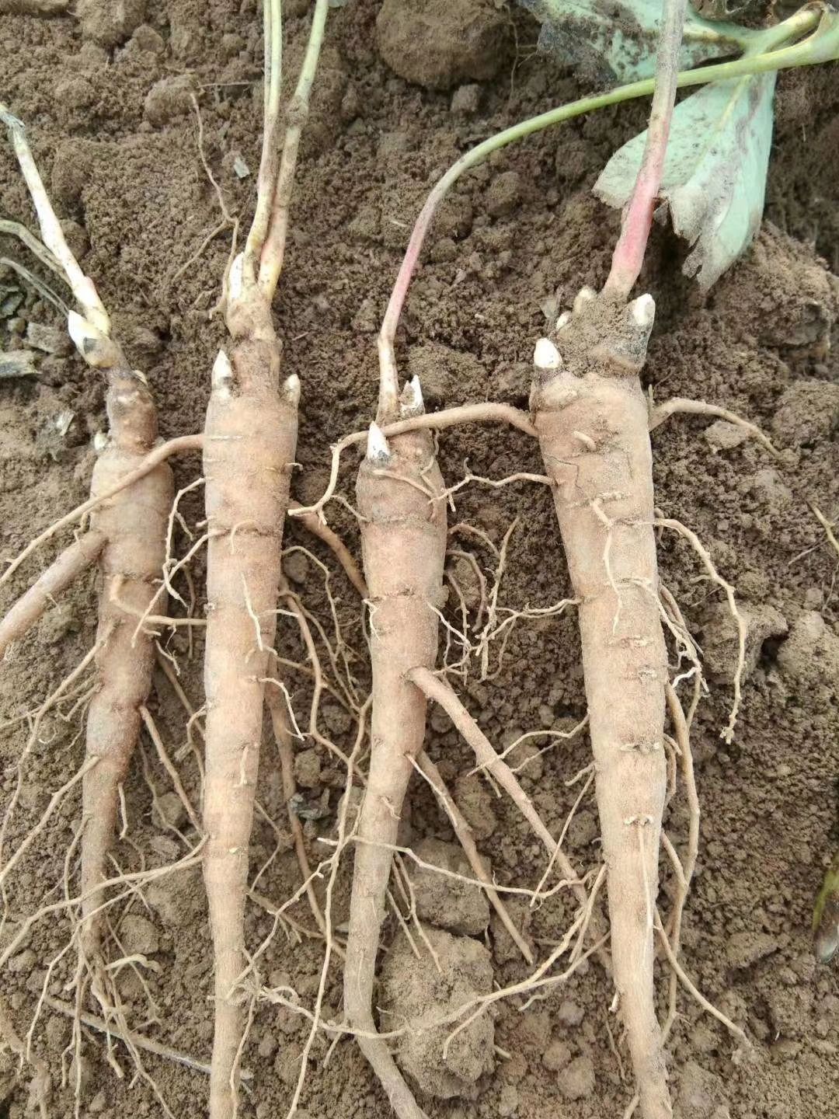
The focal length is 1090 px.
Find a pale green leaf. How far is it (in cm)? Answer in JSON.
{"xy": [708, 172], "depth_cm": 31.4}
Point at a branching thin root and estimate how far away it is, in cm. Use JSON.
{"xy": [732, 609], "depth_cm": 30.2}
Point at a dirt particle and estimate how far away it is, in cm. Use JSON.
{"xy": [433, 1004], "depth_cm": 29.7}
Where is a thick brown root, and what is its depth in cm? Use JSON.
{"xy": [120, 625], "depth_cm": 33.3}
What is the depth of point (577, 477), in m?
0.303
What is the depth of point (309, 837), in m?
0.329
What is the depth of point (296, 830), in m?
0.325
